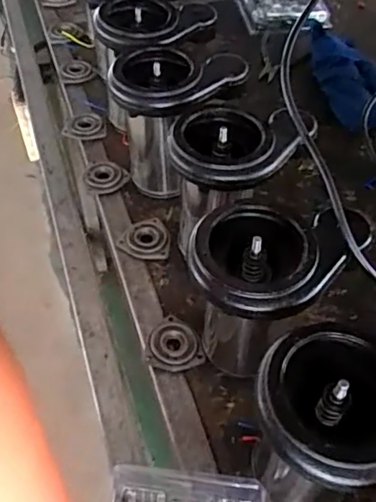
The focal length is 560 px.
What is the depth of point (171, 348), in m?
0.630
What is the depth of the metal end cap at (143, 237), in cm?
74.1
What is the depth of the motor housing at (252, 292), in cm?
56.7
